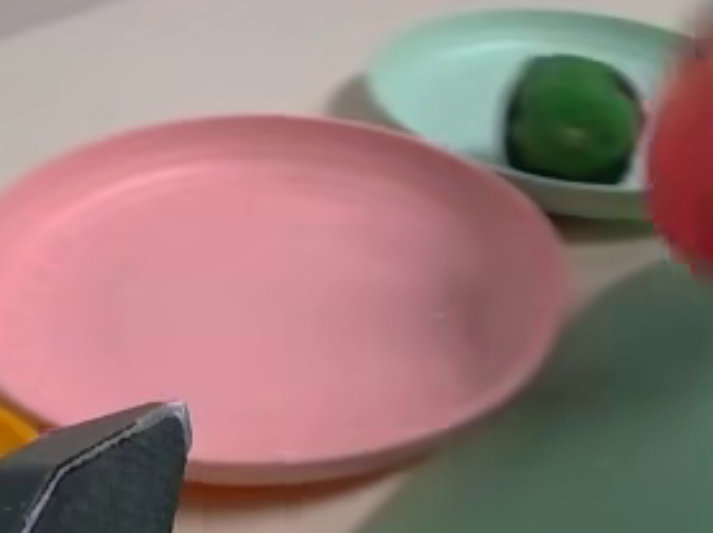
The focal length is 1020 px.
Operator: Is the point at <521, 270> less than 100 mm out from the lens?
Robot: no
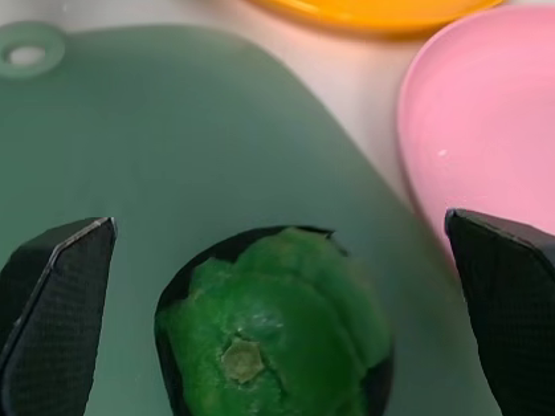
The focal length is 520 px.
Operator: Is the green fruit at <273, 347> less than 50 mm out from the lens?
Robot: no
